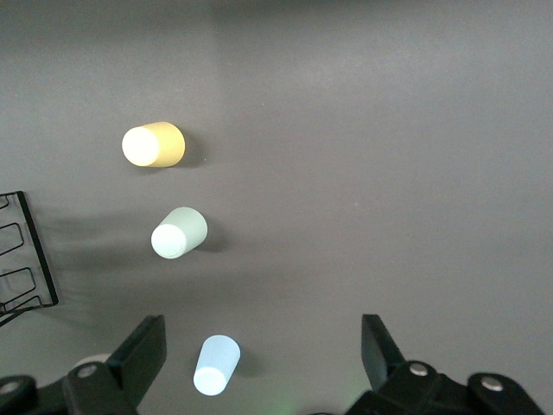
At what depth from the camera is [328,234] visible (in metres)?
0.586

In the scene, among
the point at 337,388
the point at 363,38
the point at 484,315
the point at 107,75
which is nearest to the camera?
the point at 363,38

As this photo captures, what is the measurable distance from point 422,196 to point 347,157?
0.467 ft

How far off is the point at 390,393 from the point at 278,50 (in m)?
0.524

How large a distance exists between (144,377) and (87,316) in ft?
2.073

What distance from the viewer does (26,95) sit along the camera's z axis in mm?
562

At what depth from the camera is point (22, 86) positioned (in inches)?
22.00

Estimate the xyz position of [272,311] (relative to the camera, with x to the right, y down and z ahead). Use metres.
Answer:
(-0.012, 0.193, 0.627)

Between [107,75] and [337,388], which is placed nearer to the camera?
[107,75]

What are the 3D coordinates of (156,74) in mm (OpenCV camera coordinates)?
(-199, -218, 541)

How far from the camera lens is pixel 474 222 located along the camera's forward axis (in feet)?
1.854

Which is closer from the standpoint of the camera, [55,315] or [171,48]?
[171,48]

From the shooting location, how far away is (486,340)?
613 millimetres

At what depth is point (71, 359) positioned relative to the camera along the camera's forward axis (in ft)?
2.227

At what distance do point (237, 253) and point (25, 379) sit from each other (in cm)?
50.5

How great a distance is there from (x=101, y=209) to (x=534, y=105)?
74.3cm

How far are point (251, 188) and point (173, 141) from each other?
148mm

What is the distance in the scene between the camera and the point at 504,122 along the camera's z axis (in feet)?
1.724

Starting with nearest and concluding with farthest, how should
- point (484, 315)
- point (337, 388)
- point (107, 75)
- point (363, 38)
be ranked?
point (363, 38) → point (107, 75) → point (484, 315) → point (337, 388)

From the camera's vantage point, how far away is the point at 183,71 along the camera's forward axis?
538 millimetres

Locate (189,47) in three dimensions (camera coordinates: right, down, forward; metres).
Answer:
(-0.142, -0.257, 0.528)

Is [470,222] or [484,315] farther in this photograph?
[484,315]

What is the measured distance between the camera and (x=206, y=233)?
599mm
